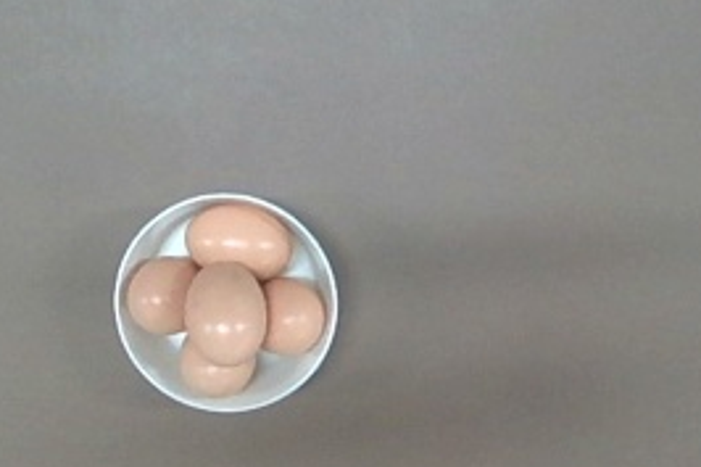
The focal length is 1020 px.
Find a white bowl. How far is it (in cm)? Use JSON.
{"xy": [151, 354], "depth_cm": 55.7}
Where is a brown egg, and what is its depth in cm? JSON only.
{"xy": [246, 236], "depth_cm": 53.8}
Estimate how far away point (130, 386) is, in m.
0.600
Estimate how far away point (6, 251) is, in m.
0.586
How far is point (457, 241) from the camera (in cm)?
58.0
